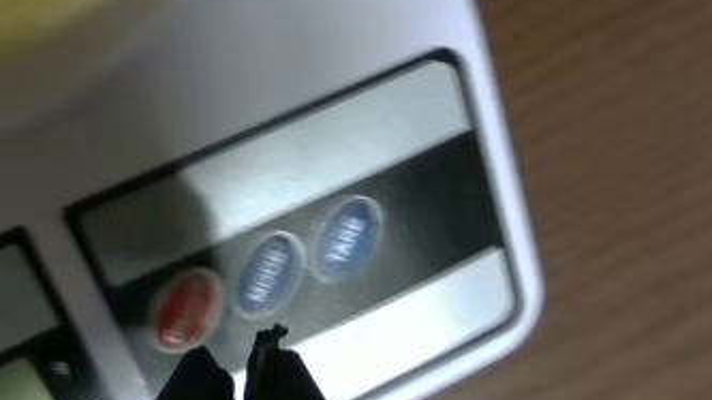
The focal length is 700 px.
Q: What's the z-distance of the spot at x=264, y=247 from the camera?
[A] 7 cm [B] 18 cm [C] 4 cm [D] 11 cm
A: D
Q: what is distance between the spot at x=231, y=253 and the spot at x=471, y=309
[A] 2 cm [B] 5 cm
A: B
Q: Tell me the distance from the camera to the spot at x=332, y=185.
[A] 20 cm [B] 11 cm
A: B
